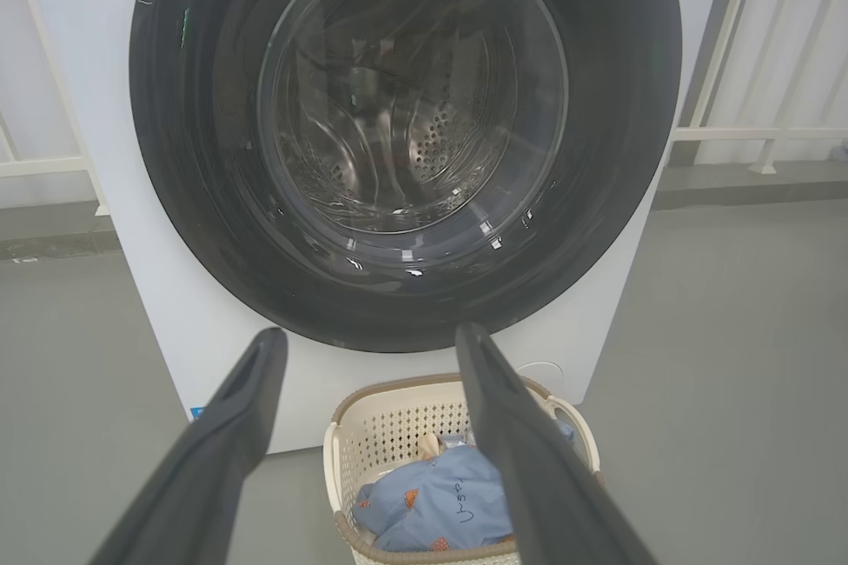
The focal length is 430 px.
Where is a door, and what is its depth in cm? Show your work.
Pixel: (193, 220)
Endpoints: (142, 156), (660, 156)
Span in the image = 660 - 142 = 518 px
True span ≈ 46.3 cm
Depth = focal length × true span / span in the image = 430 × 46.3 / 518 = 38.4 cm
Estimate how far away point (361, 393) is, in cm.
54.5
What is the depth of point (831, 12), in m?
1.144
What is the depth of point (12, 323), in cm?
88.9
